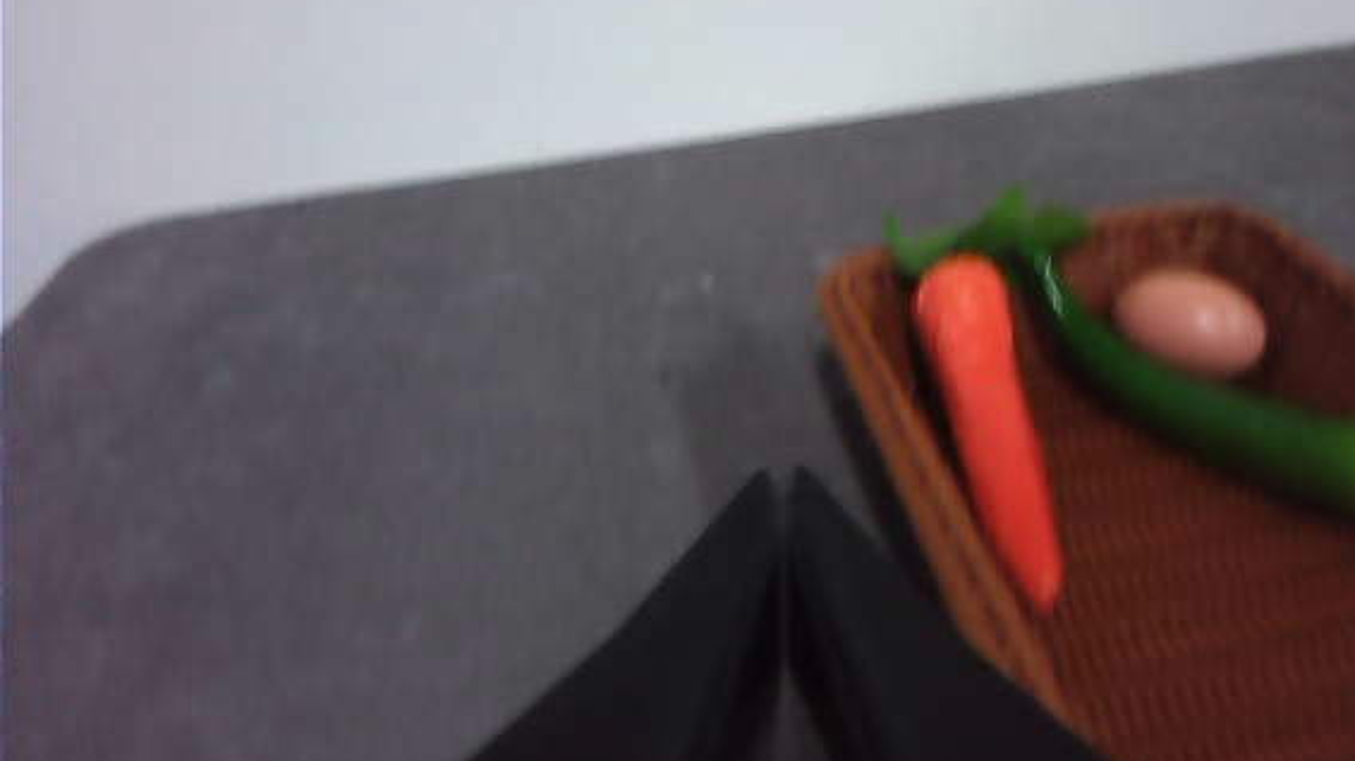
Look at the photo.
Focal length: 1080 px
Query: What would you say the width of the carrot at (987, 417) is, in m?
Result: 0.028 meters
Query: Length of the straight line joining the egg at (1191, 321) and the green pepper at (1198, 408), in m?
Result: 0.042 meters
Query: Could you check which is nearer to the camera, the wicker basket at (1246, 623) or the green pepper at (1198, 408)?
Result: the wicker basket
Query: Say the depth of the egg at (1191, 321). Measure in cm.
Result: 42.8 centimeters
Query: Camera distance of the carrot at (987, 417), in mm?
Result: 385 millimeters
